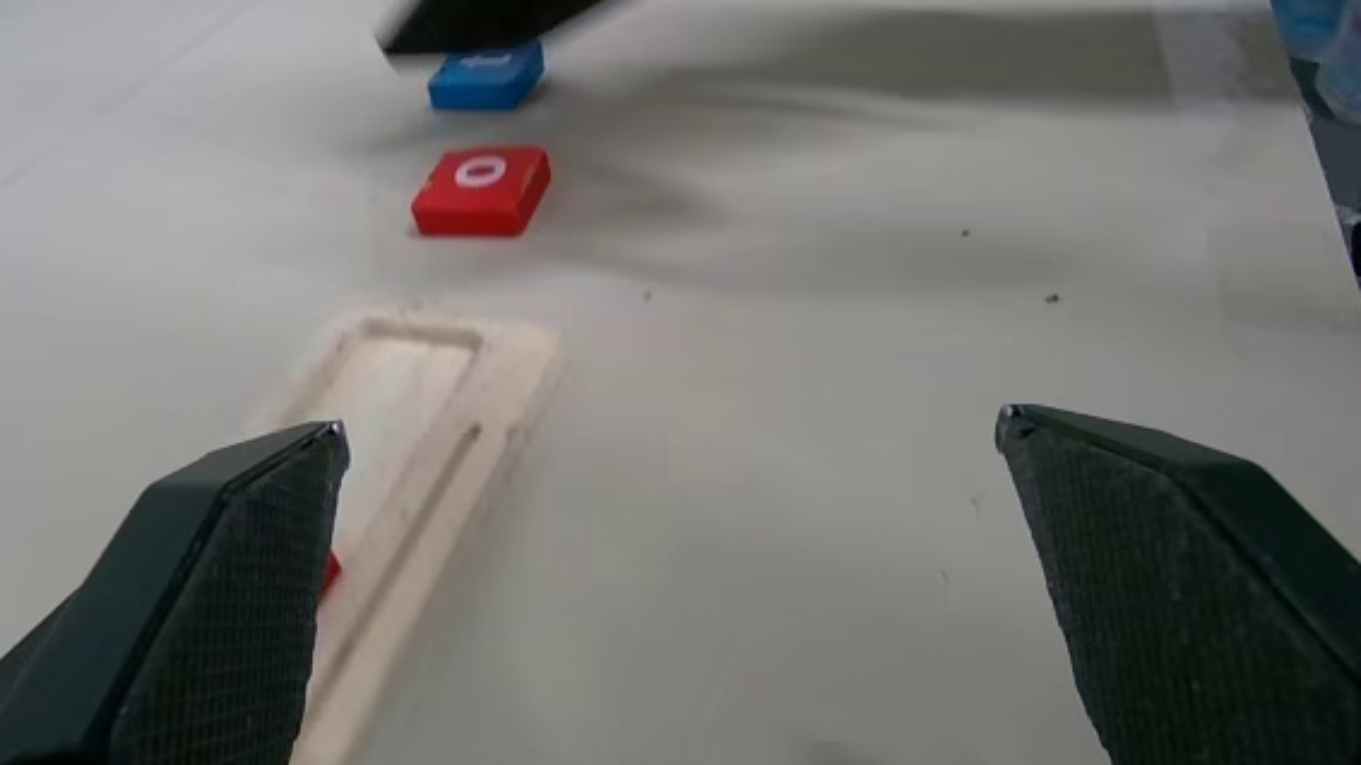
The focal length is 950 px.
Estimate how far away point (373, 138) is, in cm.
29.2
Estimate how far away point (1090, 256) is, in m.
0.198
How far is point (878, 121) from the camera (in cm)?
24.8
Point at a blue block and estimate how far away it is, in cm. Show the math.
Pixel: (482, 78)
Edges: (429, 91), (545, 70)
Span in the image = √((545 - 429)² + (91 - 70)²) = 118 px
True span ≈ 3.6 cm
Distance from the camera = focal length · true span / span in the image = 950 · 3.6 / 118 = 29.0 cm
